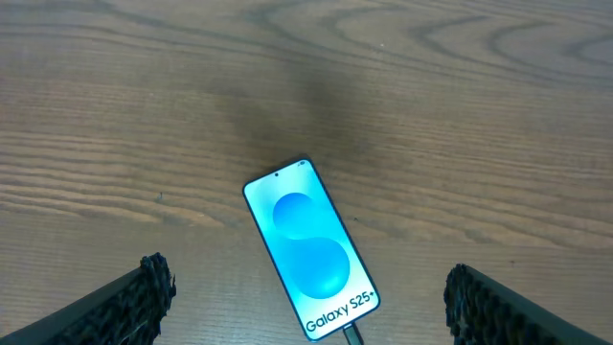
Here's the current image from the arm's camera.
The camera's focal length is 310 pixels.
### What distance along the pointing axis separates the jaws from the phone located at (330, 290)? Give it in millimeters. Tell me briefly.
Roughly 135 millimeters.

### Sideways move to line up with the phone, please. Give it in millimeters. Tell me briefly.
I'd say 20 millimeters right.

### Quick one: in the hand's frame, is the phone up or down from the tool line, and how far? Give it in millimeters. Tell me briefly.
Move 148 millimeters down.

